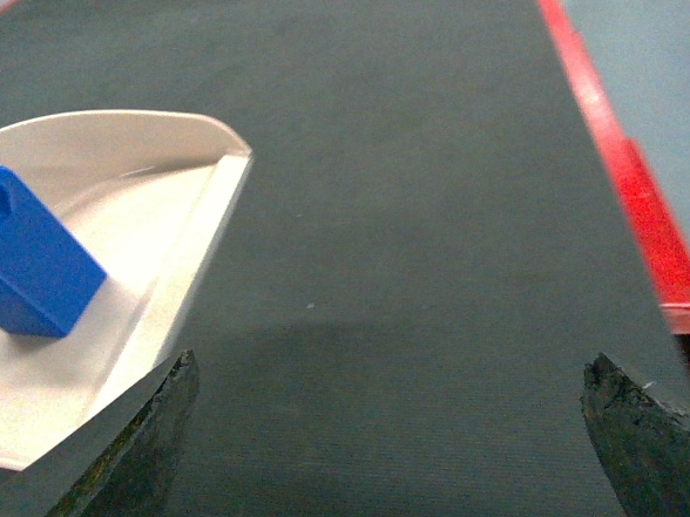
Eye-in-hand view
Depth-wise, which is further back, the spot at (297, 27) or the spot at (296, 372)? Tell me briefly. Probably the spot at (297, 27).
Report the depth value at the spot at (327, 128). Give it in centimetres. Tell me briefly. Around 65 cm.
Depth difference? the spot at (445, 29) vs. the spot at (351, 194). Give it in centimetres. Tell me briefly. Close to 27 cm.
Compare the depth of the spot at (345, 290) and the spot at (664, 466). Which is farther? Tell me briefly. It would be the spot at (345, 290).
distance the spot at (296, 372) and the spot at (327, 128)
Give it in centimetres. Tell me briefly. Roughly 38 cm.
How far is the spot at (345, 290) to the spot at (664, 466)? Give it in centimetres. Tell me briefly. That's roughly 37 cm.
